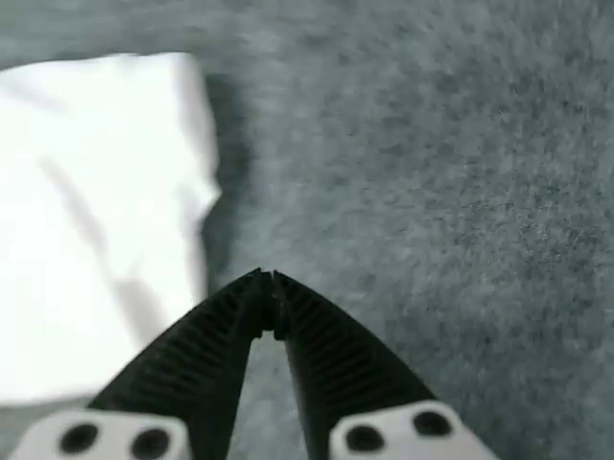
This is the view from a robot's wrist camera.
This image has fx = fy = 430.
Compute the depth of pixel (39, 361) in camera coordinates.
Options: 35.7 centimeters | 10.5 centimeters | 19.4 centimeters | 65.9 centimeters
19.4 centimeters
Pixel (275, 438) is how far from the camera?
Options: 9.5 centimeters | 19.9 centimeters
19.9 centimeters
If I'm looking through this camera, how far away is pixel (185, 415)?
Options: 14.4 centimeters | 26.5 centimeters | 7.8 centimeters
7.8 centimeters
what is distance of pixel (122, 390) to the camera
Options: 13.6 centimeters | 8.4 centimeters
8.4 centimeters
